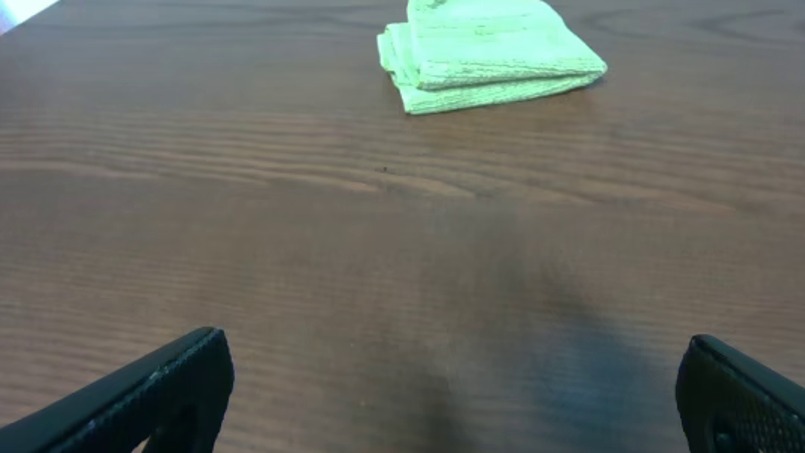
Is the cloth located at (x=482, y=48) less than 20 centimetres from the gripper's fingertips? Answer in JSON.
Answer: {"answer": false}
